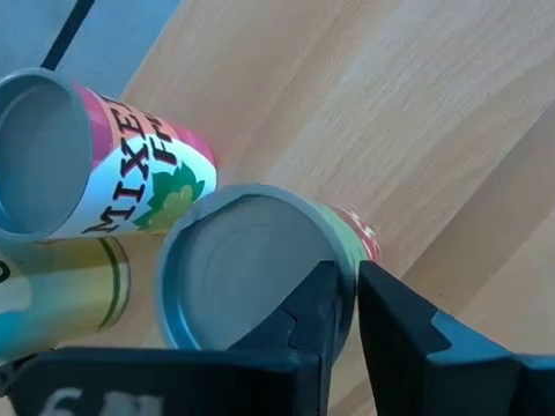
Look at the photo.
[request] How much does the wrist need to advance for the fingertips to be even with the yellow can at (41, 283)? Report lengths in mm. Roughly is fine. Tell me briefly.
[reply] 55 mm.
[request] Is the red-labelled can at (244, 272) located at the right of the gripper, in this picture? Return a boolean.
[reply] False
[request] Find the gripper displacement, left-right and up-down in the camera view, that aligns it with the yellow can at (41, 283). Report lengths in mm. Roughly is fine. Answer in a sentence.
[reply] Slide 136 mm left and 36 mm down.
